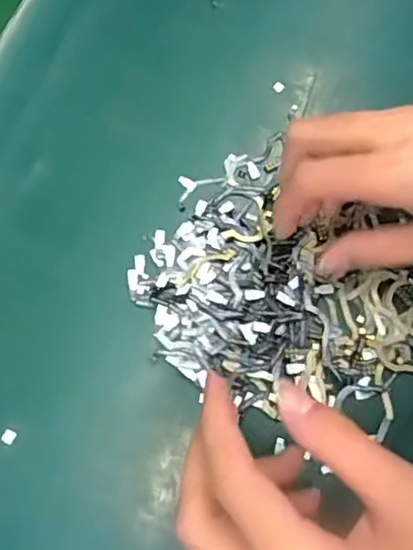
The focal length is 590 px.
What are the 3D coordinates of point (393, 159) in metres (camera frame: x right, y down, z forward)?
(0.083, -0.052, 0.257)

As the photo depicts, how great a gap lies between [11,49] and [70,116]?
0.062 metres

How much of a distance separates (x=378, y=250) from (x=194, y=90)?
0.518ft

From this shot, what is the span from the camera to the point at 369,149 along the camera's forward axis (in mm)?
270

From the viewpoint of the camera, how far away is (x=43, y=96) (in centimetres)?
35.9

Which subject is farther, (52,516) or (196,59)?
(196,59)

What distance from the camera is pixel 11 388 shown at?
0.334 metres

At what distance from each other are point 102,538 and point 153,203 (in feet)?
0.566

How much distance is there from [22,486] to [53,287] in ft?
0.324

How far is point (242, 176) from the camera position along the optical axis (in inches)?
14.06

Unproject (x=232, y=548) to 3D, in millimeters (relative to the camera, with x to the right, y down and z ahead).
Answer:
(10, 98, 245)

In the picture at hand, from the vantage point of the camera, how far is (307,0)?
381mm

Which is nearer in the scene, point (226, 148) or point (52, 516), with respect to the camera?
point (52, 516)

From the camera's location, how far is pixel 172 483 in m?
0.326

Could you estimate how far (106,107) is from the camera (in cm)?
35.9

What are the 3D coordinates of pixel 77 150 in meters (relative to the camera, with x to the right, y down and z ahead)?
(-0.079, -0.078, 0.355)

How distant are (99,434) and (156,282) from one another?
83 mm

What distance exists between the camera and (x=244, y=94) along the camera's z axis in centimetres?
36.7

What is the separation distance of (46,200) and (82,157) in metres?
0.033

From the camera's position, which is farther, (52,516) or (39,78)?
(39,78)

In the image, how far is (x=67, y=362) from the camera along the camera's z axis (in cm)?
33.7
